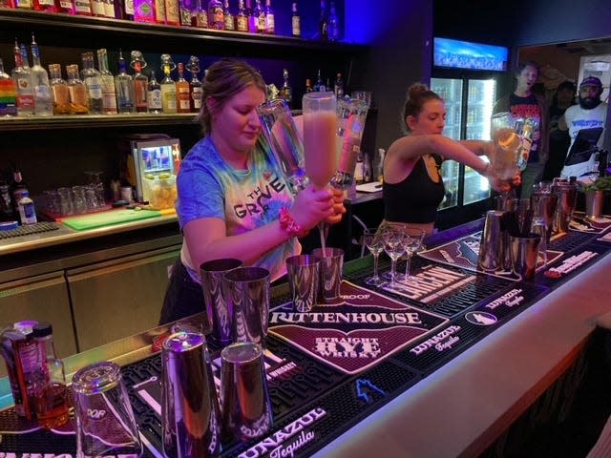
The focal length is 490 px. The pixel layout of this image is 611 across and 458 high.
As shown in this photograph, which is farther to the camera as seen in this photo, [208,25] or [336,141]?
[208,25]

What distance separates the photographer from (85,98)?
2814 mm

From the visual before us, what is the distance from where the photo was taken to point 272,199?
61.4 inches

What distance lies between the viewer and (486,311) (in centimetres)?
128

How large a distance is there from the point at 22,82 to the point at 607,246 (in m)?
2.87

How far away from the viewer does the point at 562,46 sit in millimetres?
5102

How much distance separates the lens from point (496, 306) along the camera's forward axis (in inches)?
51.4

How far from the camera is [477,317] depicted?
4.07ft

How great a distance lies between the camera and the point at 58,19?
254 cm

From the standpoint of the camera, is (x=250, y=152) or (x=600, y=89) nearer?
(x=250, y=152)

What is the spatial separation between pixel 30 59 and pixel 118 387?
2749mm

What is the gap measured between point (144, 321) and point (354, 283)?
1.77 meters

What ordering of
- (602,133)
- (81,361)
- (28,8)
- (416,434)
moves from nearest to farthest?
1. (416,434)
2. (81,361)
3. (28,8)
4. (602,133)

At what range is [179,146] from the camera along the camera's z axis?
337 centimetres

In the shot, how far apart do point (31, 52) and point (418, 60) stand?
2860 mm

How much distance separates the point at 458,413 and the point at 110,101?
269cm

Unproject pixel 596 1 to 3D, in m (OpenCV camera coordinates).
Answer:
(2.83, -2.21, 4.73)

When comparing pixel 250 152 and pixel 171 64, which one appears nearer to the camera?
pixel 250 152

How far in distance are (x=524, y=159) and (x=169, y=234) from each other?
6.50 feet

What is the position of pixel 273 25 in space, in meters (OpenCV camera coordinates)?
(-0.24, -1.53, 3.64)

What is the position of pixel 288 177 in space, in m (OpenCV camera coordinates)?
(-0.04, -0.14, 1.30)

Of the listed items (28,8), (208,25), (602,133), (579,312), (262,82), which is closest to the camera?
(579,312)

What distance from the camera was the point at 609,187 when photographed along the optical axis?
90.1 inches
